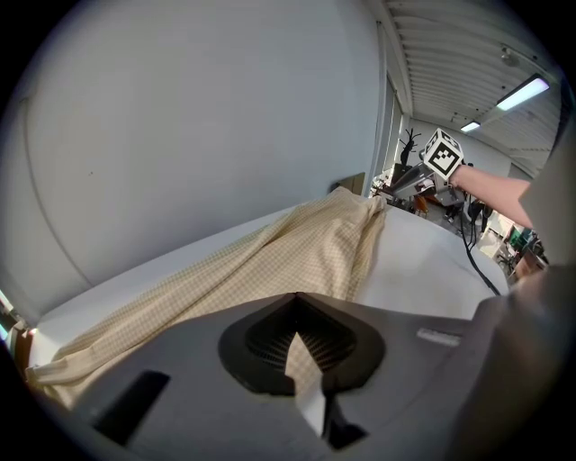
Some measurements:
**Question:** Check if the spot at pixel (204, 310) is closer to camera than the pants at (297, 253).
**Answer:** Yep.

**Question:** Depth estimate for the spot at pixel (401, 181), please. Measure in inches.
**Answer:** 12.0 inches.

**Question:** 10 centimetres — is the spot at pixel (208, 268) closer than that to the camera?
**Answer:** Nope.

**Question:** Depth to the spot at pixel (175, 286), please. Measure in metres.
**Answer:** 0.159 metres.

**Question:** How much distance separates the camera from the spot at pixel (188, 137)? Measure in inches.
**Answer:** 8.7 inches.

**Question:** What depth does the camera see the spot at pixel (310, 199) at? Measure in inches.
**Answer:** 25.0 inches.

